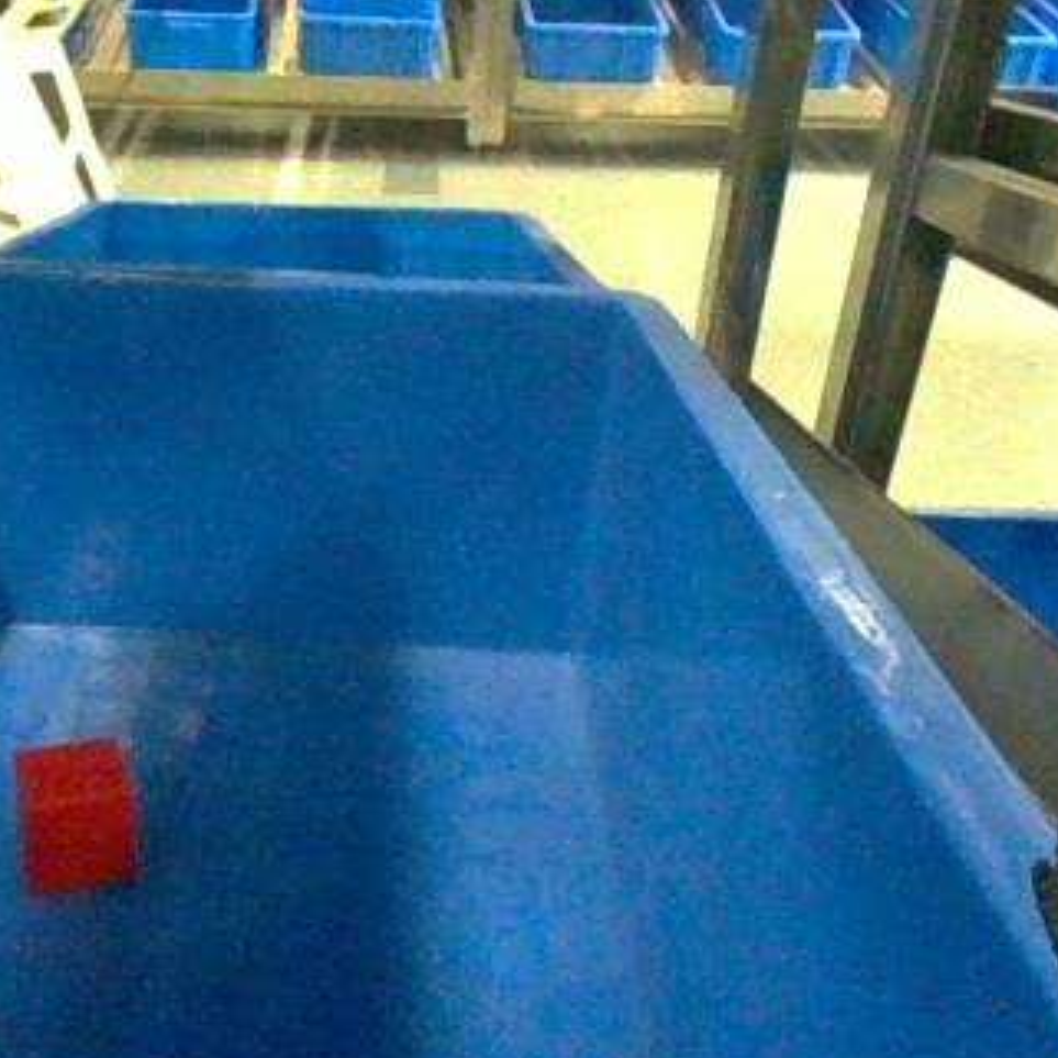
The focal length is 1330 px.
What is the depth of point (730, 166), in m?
0.921
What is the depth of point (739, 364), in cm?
96.1
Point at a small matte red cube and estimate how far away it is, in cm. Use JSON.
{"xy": [77, 809], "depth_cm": 42.5}
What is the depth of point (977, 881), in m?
0.195
